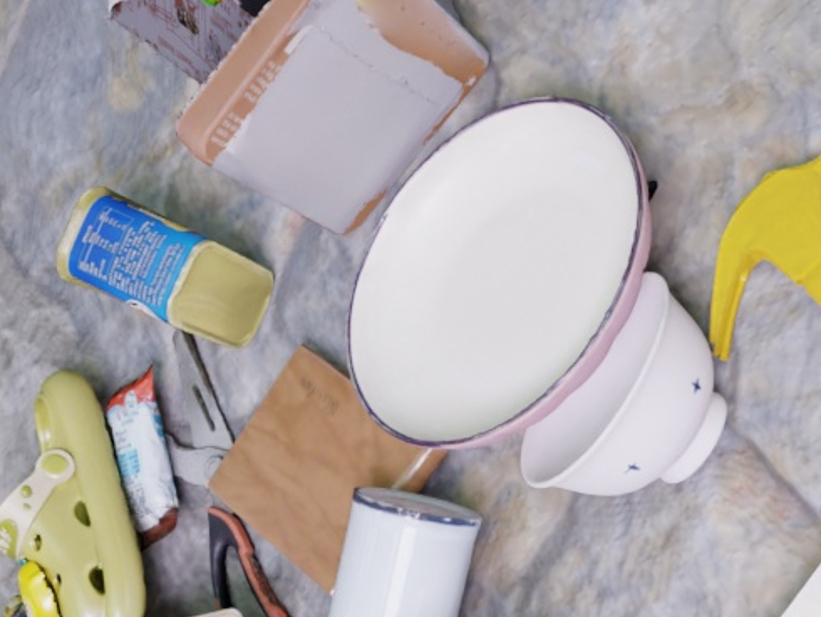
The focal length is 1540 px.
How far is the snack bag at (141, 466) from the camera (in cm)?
89.5
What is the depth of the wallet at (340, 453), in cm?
84.3
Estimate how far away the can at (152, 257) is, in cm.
87.2
